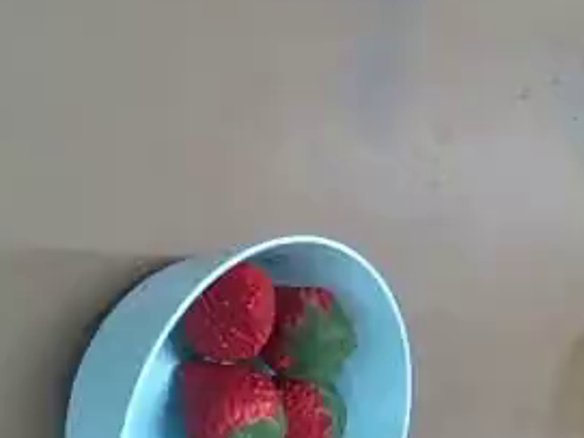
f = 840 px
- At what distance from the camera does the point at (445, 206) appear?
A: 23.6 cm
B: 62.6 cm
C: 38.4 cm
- C
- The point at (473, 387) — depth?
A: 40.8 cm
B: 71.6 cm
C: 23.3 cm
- A
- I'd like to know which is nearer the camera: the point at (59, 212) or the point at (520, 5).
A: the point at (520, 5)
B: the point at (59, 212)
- B
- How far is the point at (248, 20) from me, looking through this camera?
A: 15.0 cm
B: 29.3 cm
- B
